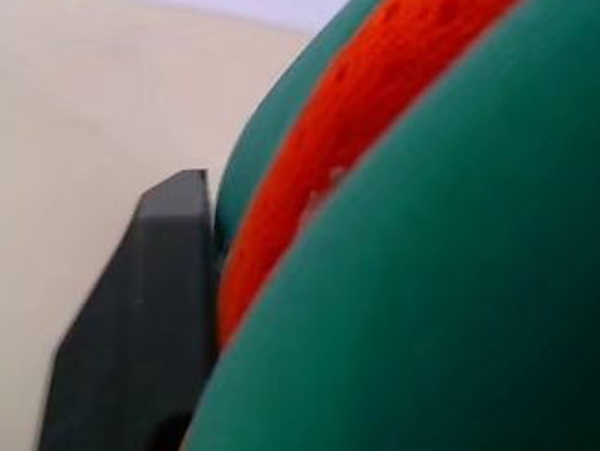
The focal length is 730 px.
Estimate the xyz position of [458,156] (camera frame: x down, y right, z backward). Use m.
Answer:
(-0.005, 0.011, -0.052)

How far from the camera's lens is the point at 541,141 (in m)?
0.049

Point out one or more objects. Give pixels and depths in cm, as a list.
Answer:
- teal padding (490, 324): 5.1 cm

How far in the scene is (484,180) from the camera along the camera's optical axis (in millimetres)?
51

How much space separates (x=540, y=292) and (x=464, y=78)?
0.63 inches

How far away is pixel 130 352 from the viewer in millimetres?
64

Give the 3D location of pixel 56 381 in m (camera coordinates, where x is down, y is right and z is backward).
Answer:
(0.014, -0.022, -0.063)

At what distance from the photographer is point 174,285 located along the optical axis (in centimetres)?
6.8

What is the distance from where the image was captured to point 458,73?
55mm

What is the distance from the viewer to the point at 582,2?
50 millimetres

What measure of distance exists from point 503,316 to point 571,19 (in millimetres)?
20

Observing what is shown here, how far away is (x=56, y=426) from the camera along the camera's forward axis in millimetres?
62

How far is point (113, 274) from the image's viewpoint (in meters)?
0.071
